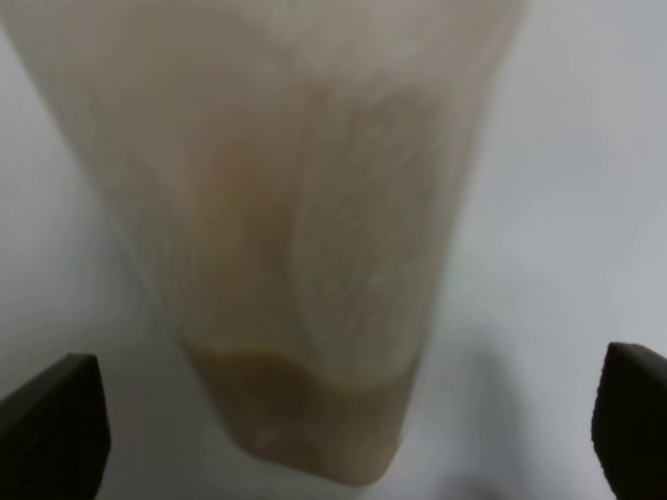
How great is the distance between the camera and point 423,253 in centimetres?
18.7

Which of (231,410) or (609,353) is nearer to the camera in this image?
(609,353)

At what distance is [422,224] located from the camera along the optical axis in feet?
0.633

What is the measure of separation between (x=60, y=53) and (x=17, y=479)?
0.615 feet

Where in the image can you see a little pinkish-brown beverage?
(307, 418)

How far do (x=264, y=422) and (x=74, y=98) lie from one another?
0.443 feet

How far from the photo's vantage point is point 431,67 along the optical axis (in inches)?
9.19

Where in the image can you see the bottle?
(303, 208)

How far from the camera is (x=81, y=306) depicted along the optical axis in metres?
0.175

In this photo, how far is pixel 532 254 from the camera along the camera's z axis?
0.613ft

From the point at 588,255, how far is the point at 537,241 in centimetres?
1.5

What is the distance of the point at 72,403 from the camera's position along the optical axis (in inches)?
3.92

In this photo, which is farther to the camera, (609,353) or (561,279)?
(561,279)

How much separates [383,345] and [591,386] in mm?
54

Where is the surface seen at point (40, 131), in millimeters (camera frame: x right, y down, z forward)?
(-97, -41, 212)

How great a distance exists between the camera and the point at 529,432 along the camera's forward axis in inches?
6.11

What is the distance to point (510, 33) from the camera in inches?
9.73

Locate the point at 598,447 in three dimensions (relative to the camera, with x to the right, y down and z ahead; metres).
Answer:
(0.049, 0.036, 0.117)
